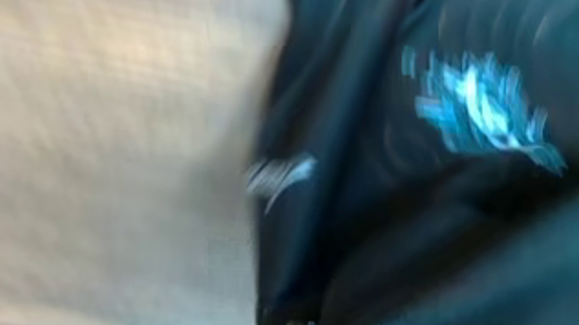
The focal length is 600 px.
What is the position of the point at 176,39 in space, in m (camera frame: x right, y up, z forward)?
(-0.057, 0.063, 0.305)

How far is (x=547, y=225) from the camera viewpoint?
0.952ft

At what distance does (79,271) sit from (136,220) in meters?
0.040

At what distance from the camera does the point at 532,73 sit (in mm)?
293

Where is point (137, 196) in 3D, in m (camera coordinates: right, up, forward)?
(-0.077, -0.017, 0.311)

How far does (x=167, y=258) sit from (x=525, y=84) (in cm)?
20.4

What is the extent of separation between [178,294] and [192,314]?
13 millimetres

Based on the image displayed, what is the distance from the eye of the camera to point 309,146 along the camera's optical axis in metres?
0.299

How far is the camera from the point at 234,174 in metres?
0.307

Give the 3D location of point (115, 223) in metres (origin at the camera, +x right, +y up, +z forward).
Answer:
(-0.089, -0.031, 0.312)

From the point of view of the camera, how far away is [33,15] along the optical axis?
1.010 ft

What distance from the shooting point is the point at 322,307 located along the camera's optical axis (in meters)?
0.305

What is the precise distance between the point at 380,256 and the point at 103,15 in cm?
18.7

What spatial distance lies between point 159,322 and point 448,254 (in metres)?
0.152

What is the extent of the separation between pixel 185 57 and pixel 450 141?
0.466ft

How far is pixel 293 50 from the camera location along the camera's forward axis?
0.989 feet

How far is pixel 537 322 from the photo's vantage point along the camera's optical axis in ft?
0.968

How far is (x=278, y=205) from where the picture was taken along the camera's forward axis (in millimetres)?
304
